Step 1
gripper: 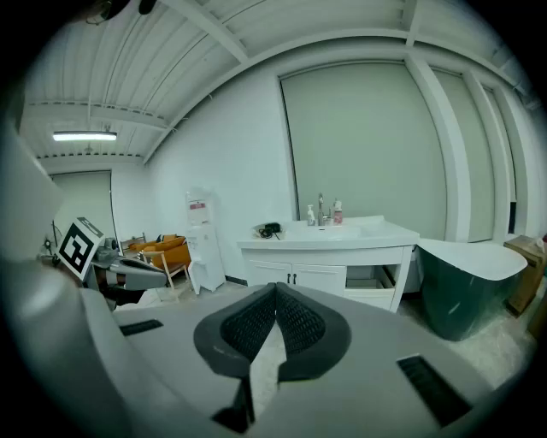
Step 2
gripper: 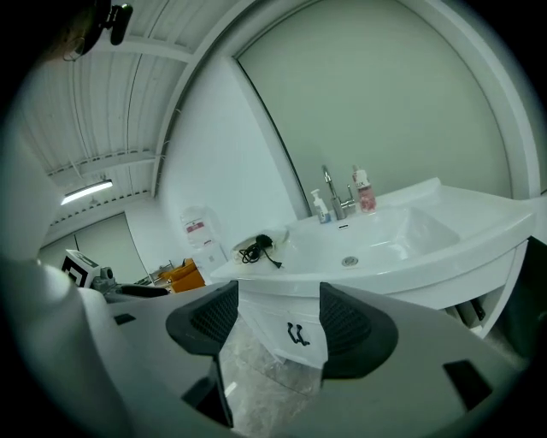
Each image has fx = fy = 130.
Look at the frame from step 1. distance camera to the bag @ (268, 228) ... 0.92 m.
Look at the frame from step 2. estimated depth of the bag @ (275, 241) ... 0.56 m.
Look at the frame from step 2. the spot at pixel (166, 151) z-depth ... 1.85 m.
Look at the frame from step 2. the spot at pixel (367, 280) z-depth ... 0.17 m.
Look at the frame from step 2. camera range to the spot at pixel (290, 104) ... 0.74 m.
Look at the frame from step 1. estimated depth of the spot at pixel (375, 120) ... 0.86 m.
